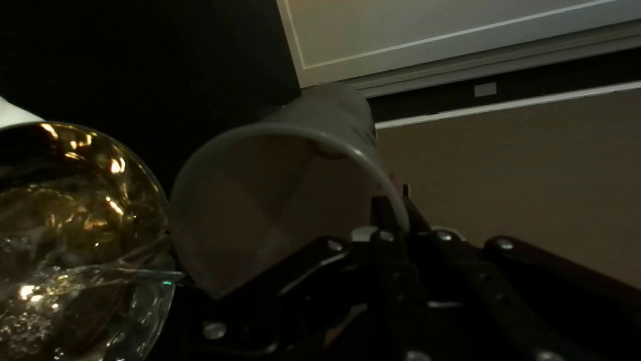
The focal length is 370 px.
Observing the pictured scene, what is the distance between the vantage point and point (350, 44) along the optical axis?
189.4cm

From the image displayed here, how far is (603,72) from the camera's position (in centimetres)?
169.8

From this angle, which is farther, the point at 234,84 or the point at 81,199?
the point at 234,84

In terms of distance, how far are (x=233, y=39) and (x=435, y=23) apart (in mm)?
1570

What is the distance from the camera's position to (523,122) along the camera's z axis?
36.67 inches

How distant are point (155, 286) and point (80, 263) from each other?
3.8 centimetres

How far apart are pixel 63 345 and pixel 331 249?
0.455ft

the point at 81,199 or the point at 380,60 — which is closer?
the point at 81,199

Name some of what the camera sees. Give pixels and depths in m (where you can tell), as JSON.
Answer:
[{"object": "bowl", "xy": [112, 165], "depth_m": 0.179}, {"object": "thin clear stream", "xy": [125, 274]}, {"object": "cup", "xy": [325, 113]}]

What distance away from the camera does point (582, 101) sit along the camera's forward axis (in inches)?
36.18

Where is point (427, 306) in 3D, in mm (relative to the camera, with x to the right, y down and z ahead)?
(25, 29, 86)

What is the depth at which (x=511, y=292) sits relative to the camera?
0.09 metres

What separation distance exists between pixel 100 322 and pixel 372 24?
1874mm

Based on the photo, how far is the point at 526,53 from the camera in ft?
5.62

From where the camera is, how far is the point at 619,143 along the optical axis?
2.577 ft

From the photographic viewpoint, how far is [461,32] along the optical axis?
171.5 centimetres

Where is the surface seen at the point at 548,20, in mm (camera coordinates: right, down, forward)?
(983, -702, 1604)

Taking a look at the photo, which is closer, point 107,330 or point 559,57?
point 107,330
